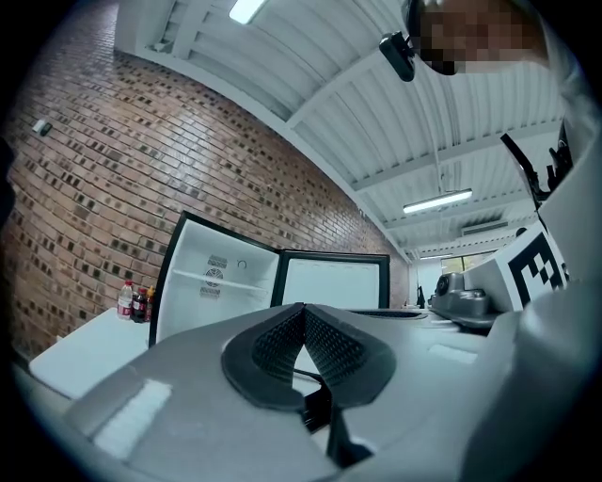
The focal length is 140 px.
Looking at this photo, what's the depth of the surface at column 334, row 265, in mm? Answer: 497
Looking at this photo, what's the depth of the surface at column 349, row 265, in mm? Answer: 481
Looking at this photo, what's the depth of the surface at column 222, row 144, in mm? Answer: 833
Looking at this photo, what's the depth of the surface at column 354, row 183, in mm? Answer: 2347
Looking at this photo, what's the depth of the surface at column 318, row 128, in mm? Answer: 1530
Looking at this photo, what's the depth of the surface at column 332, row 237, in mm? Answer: 1551
